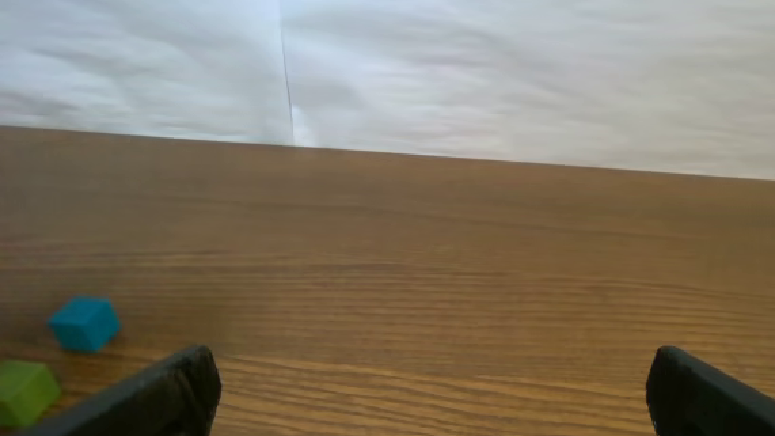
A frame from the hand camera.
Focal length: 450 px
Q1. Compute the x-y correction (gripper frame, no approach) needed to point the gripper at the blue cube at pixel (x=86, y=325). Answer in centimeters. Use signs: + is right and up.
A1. [-24.1, -12.5]

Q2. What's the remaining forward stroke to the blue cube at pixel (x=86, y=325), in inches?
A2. 6.2

